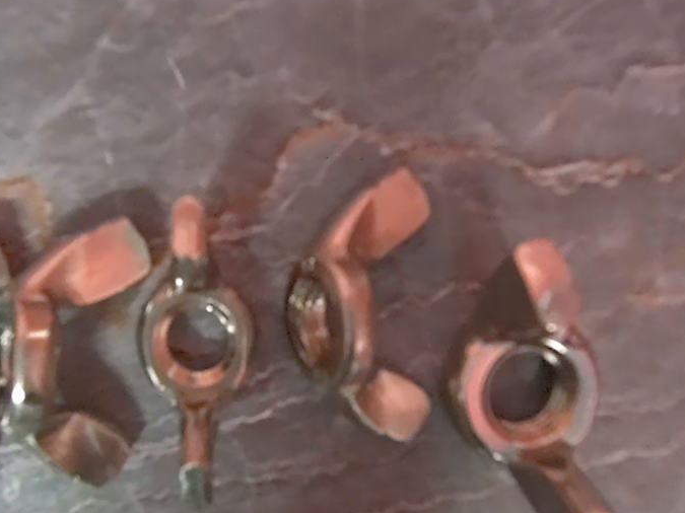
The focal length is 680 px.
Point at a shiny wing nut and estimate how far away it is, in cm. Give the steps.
Pixel: (548, 434)
Edges: (461, 429), (596, 396)
Span in the image = sqrt((596 - 461)^2 + (429 - 396)^2) = 139 px
Real span ≈ 1.8 cm
Distance from the camera = focal length * real span / span in the image = 680 * 1.8 / 139 = 8.8 cm
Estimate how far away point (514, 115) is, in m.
0.09
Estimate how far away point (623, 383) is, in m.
0.10
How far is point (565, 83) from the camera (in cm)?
9.2
